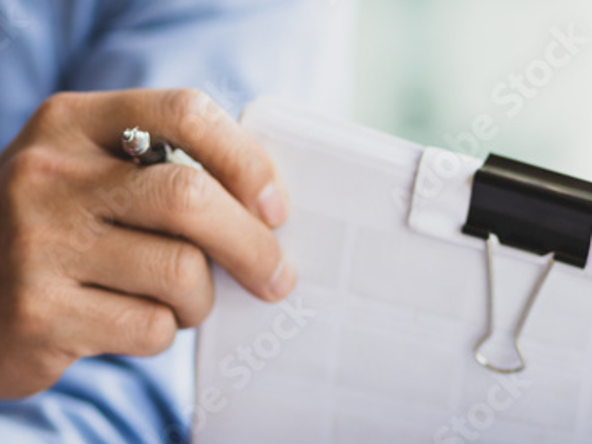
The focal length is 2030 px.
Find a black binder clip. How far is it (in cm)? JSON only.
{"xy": [528, 228], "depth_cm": 65.1}
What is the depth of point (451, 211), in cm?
65.5
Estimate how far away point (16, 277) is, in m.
0.690
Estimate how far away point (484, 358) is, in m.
0.673
